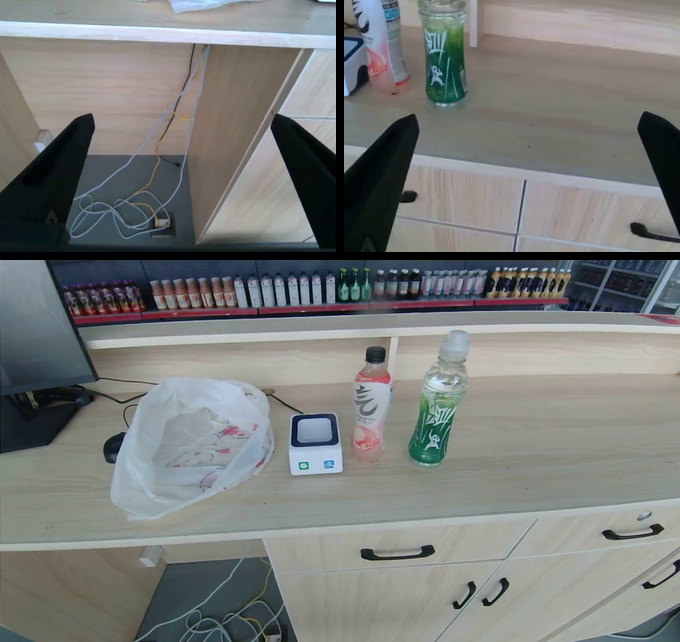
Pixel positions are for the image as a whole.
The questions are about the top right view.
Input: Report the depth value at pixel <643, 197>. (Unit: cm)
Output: 40.4 cm
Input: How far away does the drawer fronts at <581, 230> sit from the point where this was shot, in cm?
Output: 46.7 cm
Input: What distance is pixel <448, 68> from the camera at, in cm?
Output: 43.7 cm
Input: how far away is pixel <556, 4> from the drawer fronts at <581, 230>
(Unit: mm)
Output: 531 mm
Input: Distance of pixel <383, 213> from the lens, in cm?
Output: 8.6 cm
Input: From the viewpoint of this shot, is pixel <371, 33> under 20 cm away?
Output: no
